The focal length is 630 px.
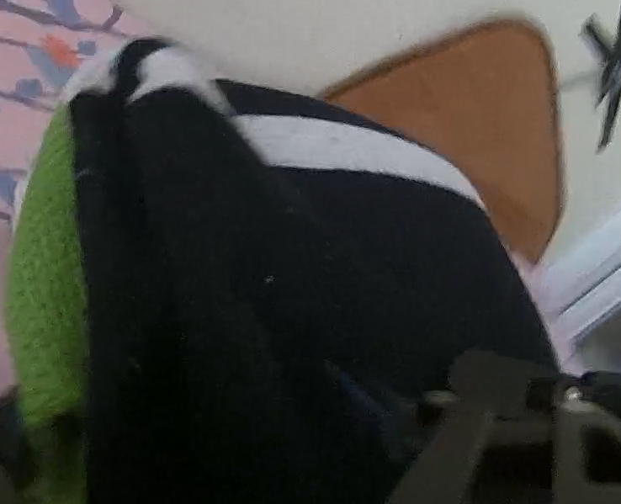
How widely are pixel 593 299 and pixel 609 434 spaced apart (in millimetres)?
795

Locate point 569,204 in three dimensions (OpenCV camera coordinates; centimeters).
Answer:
(32.5, -5.6, 73.9)

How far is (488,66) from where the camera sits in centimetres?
52.7

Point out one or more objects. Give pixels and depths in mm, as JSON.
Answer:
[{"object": "brown headboard", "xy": [467, 98], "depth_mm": 545}]

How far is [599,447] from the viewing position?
89 millimetres

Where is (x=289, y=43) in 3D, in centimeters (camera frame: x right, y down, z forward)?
(-1.3, -16.1, 47.0)

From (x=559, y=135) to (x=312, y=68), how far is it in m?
0.292

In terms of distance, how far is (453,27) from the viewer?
0.500 meters

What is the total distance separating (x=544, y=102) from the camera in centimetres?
57.6

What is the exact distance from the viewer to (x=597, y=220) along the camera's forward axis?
787 mm

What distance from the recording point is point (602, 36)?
21.67 inches

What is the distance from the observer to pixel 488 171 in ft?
2.029

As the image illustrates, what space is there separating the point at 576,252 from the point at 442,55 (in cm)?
43.2

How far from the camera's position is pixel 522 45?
520 mm
